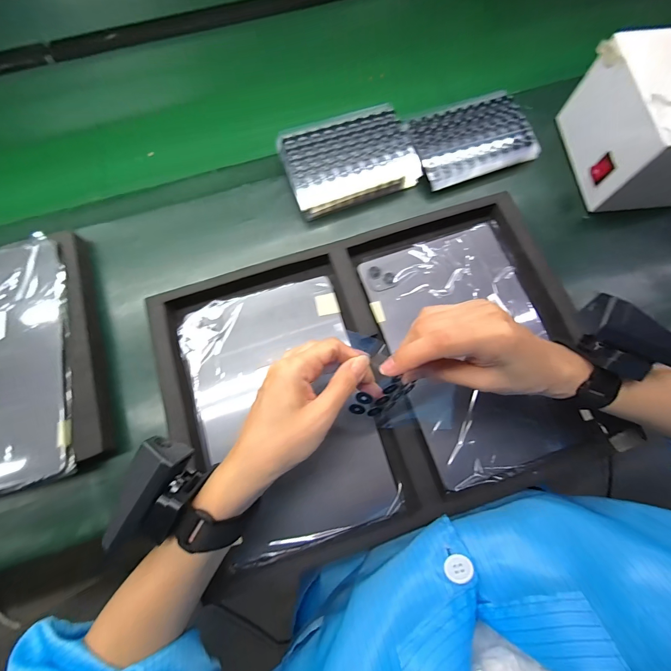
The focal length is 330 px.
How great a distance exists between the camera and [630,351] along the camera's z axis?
0.756ft

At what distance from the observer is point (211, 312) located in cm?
36.1

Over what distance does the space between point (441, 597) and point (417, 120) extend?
495mm

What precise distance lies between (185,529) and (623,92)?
0.58m

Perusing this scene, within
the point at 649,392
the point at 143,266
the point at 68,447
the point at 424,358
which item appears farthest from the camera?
the point at 143,266

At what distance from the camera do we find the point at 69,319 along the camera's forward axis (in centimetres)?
35.1

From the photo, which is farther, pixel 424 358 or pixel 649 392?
pixel 649 392

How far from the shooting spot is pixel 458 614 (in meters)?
0.19

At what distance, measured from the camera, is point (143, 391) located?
0.38m

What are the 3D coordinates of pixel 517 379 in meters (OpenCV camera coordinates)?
(0.130, 0.031, 0.233)

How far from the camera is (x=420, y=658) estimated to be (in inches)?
6.71

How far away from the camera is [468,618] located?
0.616 feet

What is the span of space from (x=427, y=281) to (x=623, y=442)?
24.3cm

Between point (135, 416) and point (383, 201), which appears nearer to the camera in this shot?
point (135, 416)

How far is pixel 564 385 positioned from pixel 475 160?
0.31 m

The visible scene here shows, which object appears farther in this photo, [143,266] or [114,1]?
[114,1]

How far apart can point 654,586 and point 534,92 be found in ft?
1.81

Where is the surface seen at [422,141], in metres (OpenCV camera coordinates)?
(0.110, -0.246, 0.415)

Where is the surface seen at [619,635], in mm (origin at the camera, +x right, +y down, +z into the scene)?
(147, 155, 169)

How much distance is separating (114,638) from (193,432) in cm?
14.9

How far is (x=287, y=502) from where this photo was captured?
0.32 meters

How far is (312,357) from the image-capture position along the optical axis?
0.797 ft

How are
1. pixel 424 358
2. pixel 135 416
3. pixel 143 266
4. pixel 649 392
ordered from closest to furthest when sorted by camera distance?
pixel 424 358 < pixel 649 392 < pixel 135 416 < pixel 143 266
